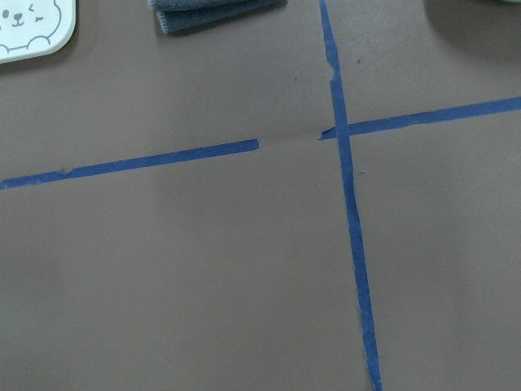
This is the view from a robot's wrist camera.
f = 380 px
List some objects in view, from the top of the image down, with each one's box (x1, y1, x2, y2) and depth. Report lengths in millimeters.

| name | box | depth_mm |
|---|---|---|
| white bear tray | [0, 0, 76, 63] | 386 |
| blue tape | [320, 0, 383, 391] | 317 |
| blue tape | [319, 97, 521, 140] | 297 |
| blue tape | [0, 139, 260, 190] | 334 |

